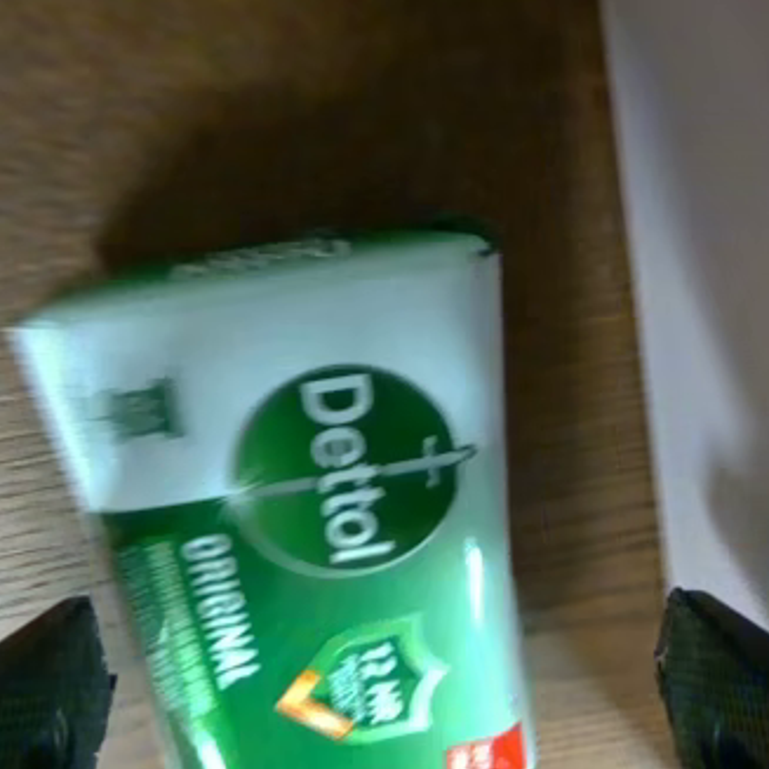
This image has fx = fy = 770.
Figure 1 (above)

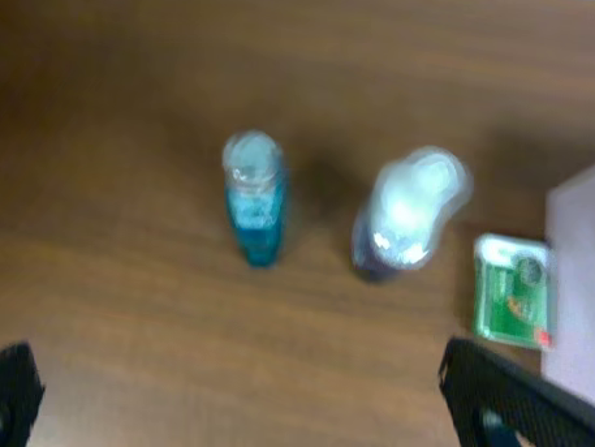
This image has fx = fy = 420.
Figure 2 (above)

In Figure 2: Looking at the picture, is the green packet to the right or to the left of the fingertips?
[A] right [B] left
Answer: [A]
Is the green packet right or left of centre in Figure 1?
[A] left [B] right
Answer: [A]
